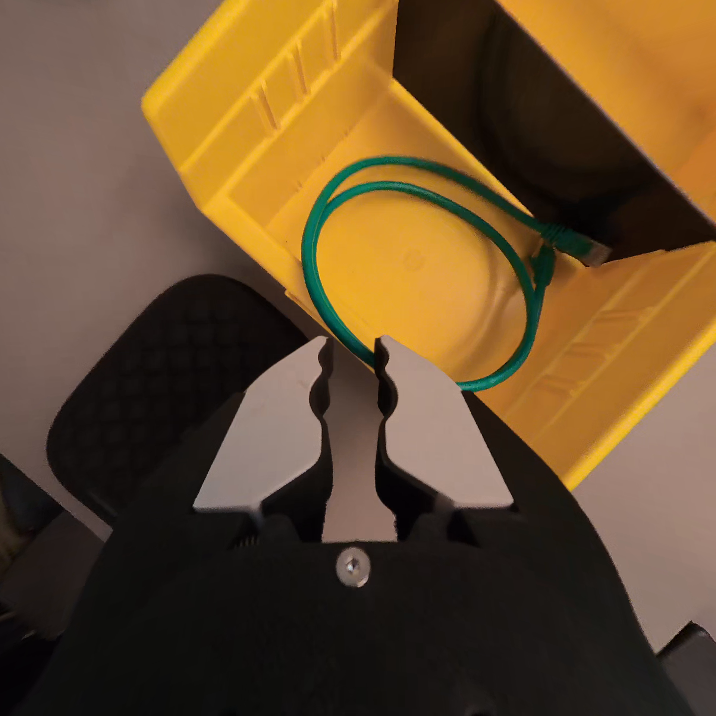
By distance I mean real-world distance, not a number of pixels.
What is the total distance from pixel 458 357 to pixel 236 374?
15.2 centimetres

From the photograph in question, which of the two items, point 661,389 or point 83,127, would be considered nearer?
point 661,389

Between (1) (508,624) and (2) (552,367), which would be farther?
(2) (552,367)

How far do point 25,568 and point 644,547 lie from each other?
0.60 meters

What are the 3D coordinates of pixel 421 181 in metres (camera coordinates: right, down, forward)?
(0.044, -0.122, 0.208)

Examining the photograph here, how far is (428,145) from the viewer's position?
207mm

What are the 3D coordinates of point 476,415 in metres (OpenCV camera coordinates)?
(0.034, 0.017, 0.087)

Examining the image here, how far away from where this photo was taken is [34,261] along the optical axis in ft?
0.68

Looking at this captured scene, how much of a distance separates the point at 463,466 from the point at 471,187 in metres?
0.20

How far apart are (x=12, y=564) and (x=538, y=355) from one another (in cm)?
57.5

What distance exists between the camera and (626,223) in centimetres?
16.0

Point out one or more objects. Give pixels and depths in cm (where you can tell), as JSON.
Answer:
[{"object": "black divider", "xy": [542, 116], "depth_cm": 14.9}, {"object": "black chair seat", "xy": [162, 368], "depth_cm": 19.6}, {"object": "yellow bin", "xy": [240, 128], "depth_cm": 14.1}, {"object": "coiled green ethernet cord", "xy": [528, 298]}]

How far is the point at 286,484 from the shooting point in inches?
2.65

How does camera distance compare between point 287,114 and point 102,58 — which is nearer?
point 287,114

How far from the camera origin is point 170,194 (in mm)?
208

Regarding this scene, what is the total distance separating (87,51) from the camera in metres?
0.20

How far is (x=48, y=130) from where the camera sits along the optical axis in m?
0.20

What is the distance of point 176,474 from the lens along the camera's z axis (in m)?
0.07
